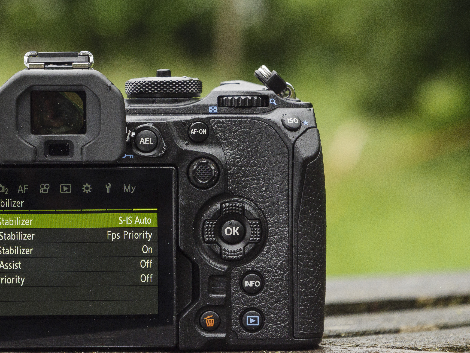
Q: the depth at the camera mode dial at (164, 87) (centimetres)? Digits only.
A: 29.8
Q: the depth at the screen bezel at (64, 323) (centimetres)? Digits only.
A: 28.9
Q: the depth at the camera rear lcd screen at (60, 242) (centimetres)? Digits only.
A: 28.8
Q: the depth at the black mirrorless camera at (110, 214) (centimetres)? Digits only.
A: 28.9
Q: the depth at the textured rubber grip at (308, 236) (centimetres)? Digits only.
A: 29.1
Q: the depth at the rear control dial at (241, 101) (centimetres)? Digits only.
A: 29.4
